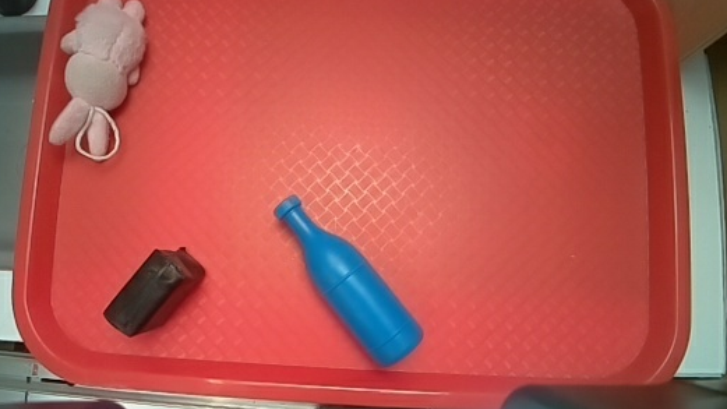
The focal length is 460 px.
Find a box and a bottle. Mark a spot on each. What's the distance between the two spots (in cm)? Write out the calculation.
Box: pixel (154, 291), depth ≈ 25.2 cm
Bottle: pixel (349, 282), depth ≈ 26.8 cm
Difference in the image plane ≈ 10.9 cm
Depth difference = 26.8 - 25.2 = 1.6 cm
Straight-line distance = √(difference in the image plane² + depth difference²) = √(10.9² + 1.6²) = 11.0 cm
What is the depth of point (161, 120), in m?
0.307
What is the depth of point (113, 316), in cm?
25.2
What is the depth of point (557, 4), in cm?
30.6
